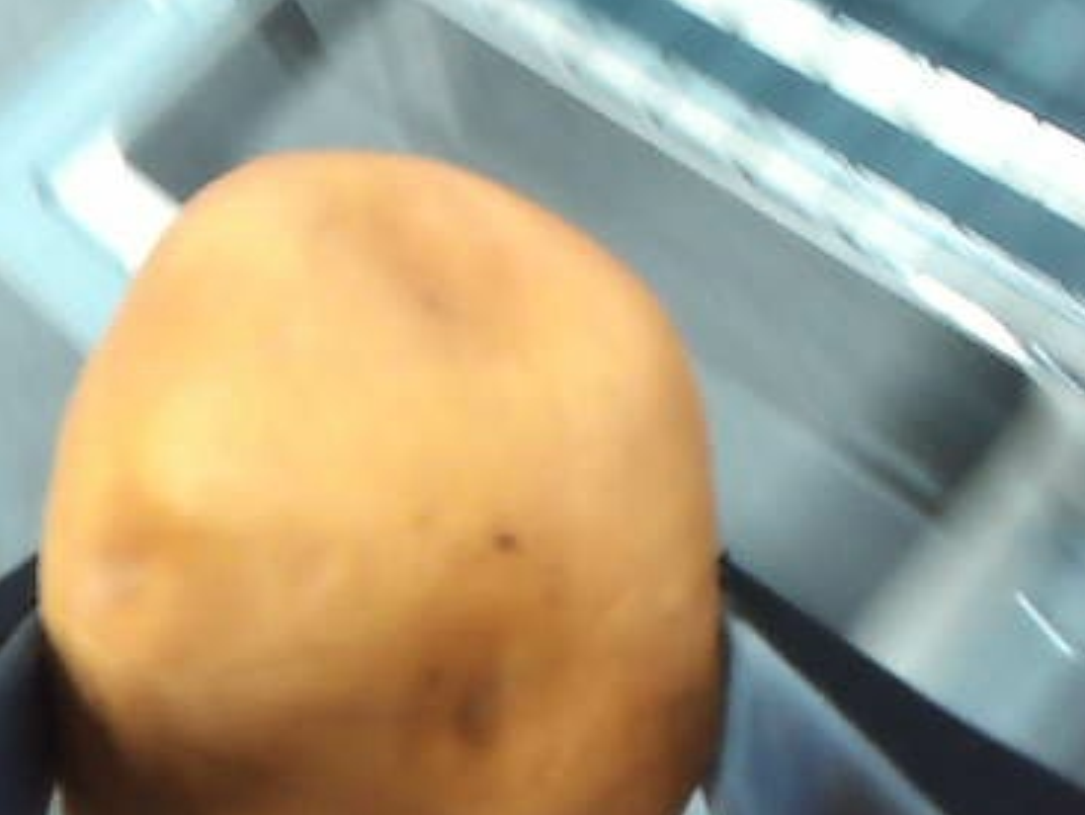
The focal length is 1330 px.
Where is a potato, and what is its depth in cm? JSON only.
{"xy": [377, 579], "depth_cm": 9.3}
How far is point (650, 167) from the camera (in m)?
0.354
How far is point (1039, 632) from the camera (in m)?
0.251
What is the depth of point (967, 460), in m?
0.304
